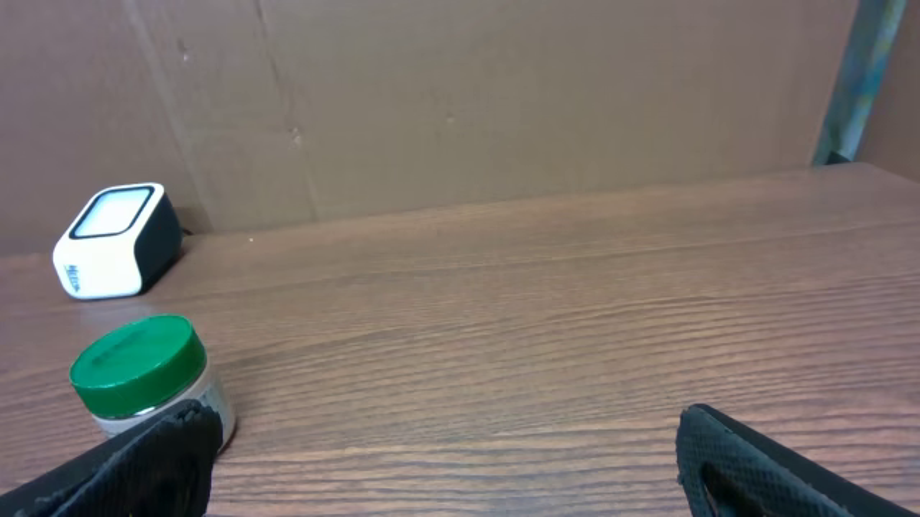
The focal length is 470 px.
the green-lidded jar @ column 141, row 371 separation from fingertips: 24.2 cm
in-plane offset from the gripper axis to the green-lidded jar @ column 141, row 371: 17.7 cm left / 9.4 cm down
